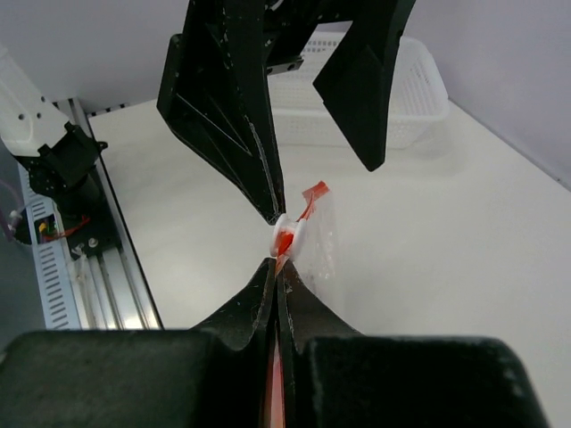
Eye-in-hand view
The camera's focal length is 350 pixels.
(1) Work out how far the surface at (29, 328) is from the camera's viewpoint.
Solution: About 17.5 inches.
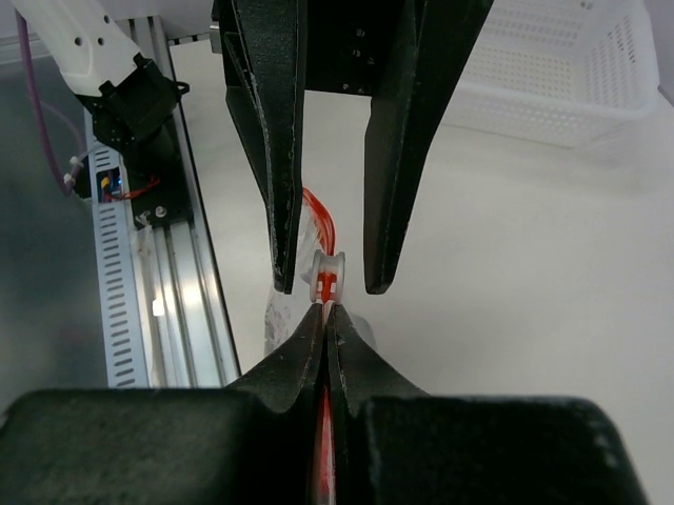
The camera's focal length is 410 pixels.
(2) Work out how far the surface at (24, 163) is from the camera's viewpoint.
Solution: About 21.2 inches.
